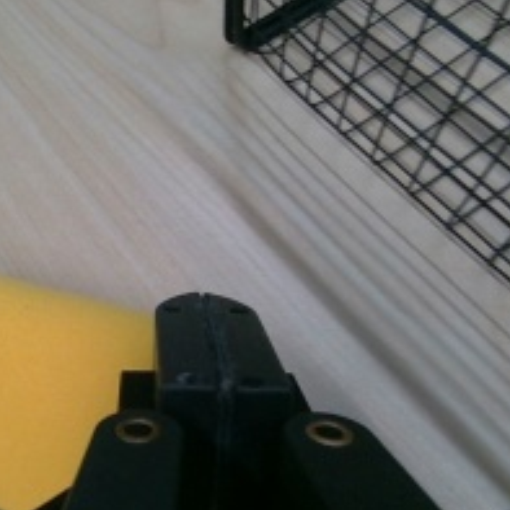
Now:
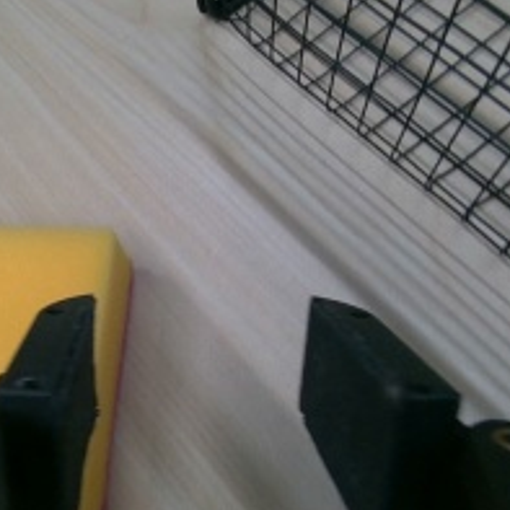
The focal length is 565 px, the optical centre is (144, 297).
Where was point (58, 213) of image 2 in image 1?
[47, 261]
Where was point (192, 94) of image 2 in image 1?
[213, 132]
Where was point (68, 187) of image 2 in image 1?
[61, 231]
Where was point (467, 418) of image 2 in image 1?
out of view
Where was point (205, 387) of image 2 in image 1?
hidden
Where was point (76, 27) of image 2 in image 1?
[83, 48]
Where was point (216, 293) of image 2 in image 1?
hidden
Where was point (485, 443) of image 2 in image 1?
on the gripper
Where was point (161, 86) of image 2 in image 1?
[177, 121]
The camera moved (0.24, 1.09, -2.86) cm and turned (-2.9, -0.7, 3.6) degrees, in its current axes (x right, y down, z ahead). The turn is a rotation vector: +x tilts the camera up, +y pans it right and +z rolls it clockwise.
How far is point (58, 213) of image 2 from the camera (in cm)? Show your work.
In image 1: (47, 261)
Lens distortion: small
With the camera's turn undone = (47, 261) rotated by (2.9, 0.7, -3.6) degrees = (51, 238)
Shift in y = 238 - 213 = 25 px
Pixels from centre = 238 - 297 = -59 px
Depth = (focal length · move down - pixels from centre · move ahead) / shift = (565 · 1.09 - (-59) · (-2.86)) / 25 = (615.85 - 168.74) / 25 = 447.11 / 25 = 17.9 cm
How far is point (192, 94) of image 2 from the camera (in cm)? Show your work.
In image 1: (213, 132)
Lens distortion: small
With the camera's turn undone = (213, 132) rotated by (2.9, 0.7, -3.6) degrees = (210, 96)
Shift in x = 210 - 192 = 18 px
Pixels from centre = 210 - 144 = 66 px
Depth = (focal length · move right - pixels from centre · move ahead) / shift = (565 · 0.24 - 66 · (-2.86)) / 18 = (135.6 - (-188.76)) / 18 = 324.36 / 18 = 18.0 cm
